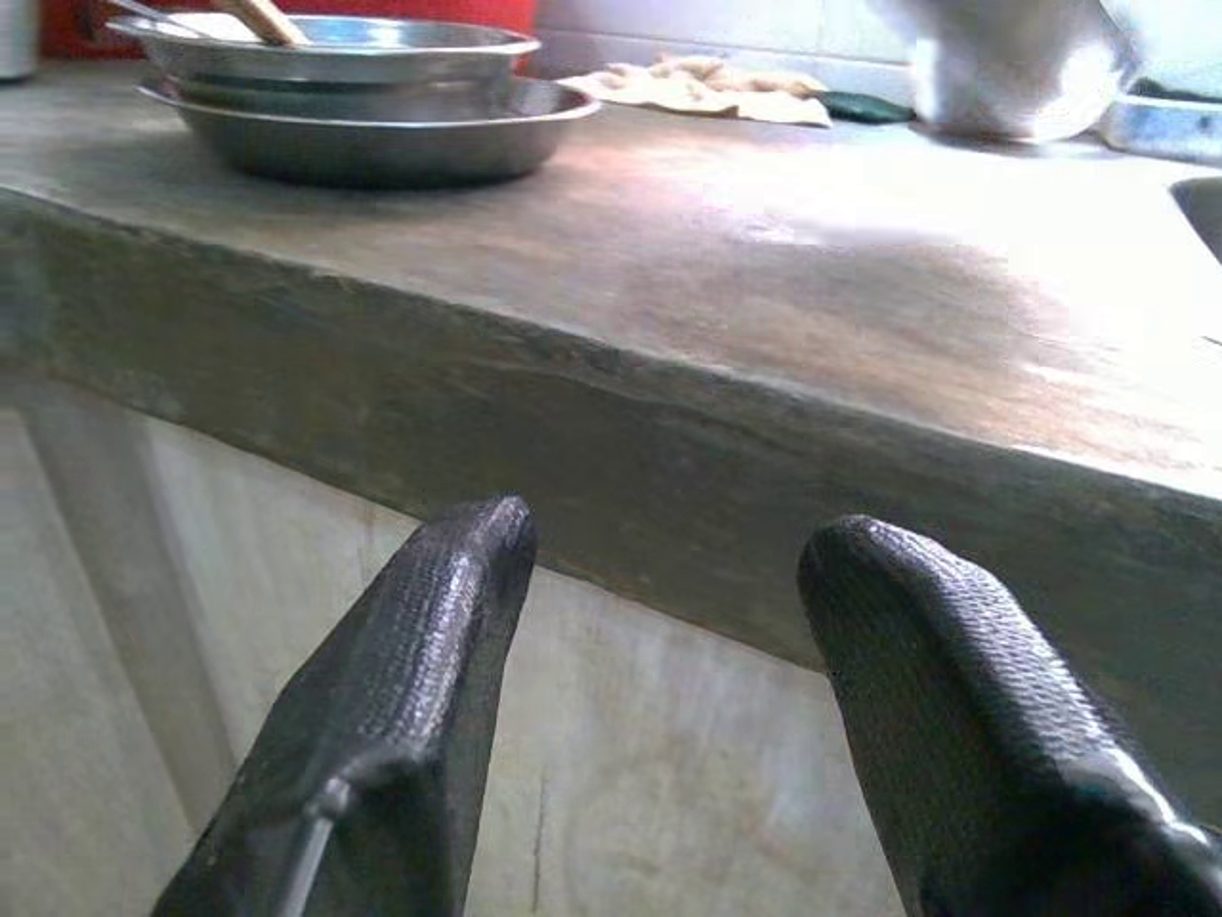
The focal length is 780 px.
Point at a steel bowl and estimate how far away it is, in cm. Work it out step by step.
Pixel: (503, 144)
Endpoints: (197, 134), (564, 132)
Size in the image = sqrt((564 - 197)**2 + (134 - 132)**2) = 367 px
True size ~ 13.7 cm
Distance from the camera = focal length * true size / size in the image = 780 * 13.7 / 367 = 29.1 cm
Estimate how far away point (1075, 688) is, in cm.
6.3
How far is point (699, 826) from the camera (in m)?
0.294
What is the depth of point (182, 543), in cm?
38.1
